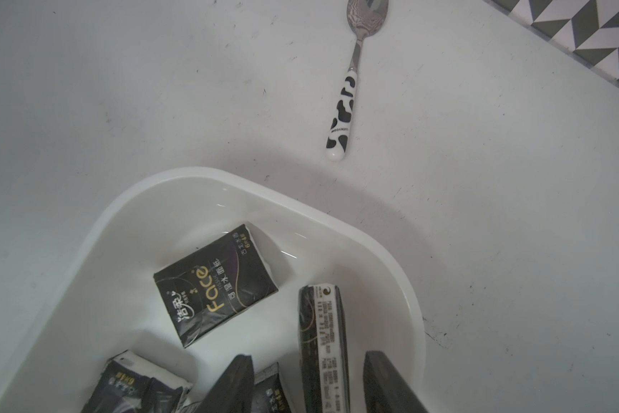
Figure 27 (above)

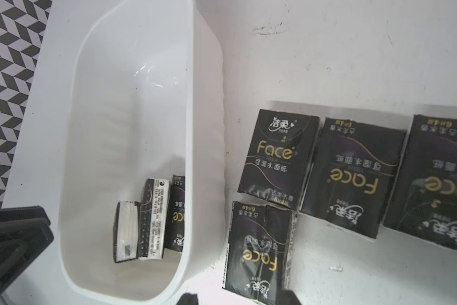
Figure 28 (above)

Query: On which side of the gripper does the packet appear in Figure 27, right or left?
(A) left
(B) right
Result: A
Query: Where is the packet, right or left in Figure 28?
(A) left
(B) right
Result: B
